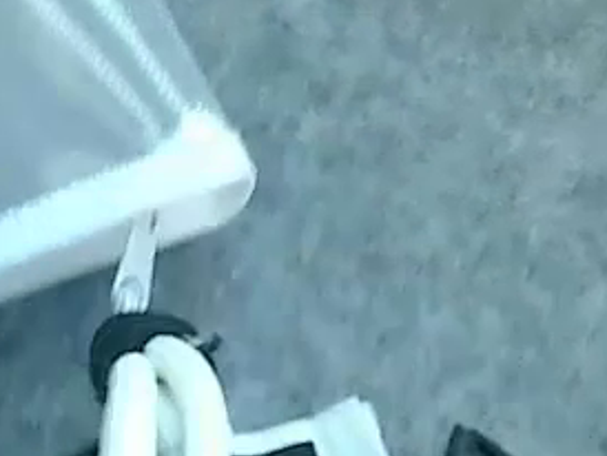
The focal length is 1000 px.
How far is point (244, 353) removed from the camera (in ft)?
0.707

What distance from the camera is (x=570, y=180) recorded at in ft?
0.804

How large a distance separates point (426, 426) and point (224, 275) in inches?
2.16

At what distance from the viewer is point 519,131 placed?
247 millimetres

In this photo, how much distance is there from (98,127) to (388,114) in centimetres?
6.9

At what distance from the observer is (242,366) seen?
0.214 m

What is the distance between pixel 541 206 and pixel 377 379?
59 millimetres

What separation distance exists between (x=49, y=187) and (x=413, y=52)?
0.095 metres

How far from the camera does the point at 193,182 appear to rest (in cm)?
19.2

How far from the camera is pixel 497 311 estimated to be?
230 millimetres

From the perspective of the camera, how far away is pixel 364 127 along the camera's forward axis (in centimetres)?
24.0

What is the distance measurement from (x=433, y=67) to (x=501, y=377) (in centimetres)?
7.7

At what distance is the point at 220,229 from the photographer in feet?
0.736

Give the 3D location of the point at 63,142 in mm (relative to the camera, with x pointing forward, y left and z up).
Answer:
(219, 53, 19)

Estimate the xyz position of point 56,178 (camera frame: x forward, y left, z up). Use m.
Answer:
(0.216, 0.054, 0.011)

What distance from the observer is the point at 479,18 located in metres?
0.256

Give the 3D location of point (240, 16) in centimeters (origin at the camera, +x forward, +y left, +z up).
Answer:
(24.4, 1.5, 5.1)
